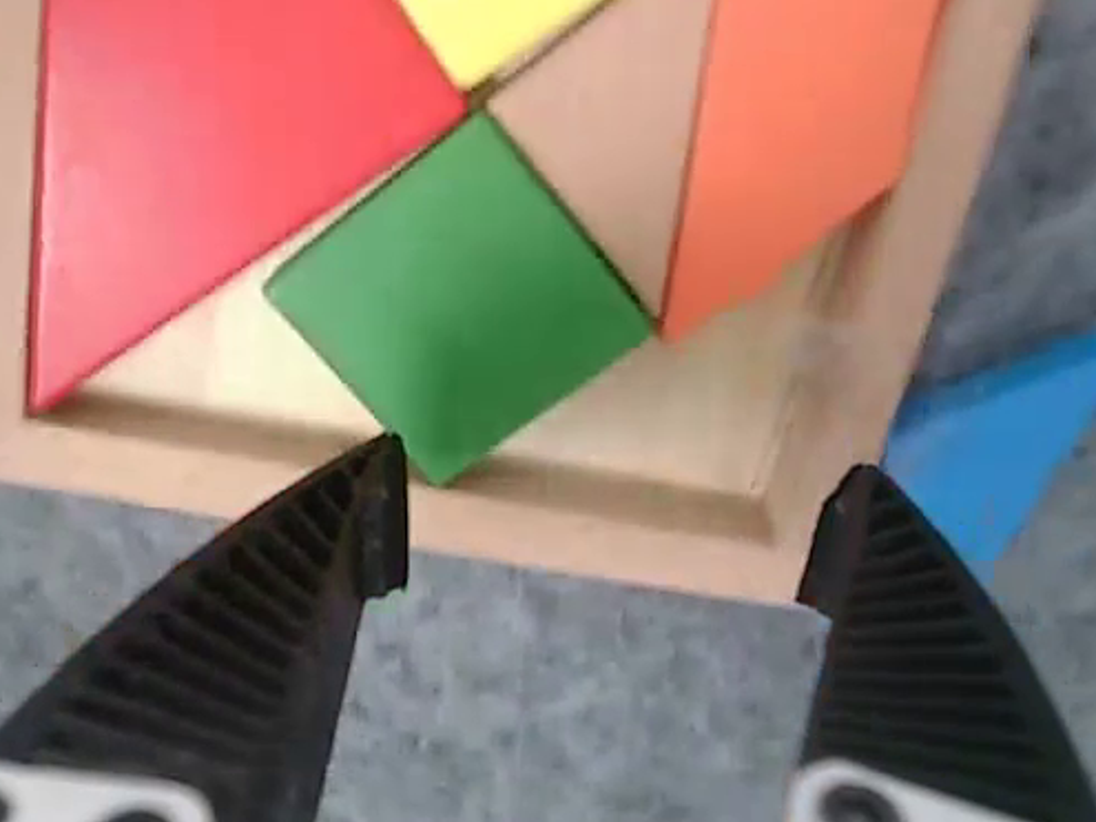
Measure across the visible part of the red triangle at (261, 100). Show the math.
Actual span ≈ 5.3 cm
Edge pixels: (38, 92), (463, 109)
Apparent span = sqrt((463 - 38)^2 + (109 - 92)^2) = 425 px
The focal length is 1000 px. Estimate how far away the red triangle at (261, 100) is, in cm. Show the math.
Depth = focal length * actual span / apparent span = 1000 * 5.3 / 425 = 12.5 cm
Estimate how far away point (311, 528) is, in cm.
10.6
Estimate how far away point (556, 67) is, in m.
0.127
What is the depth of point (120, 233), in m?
0.132
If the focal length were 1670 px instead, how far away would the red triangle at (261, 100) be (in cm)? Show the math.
Depth = focal length * actual span / apparent span = 1670 * 5.3 / 425 = 20.8 cm
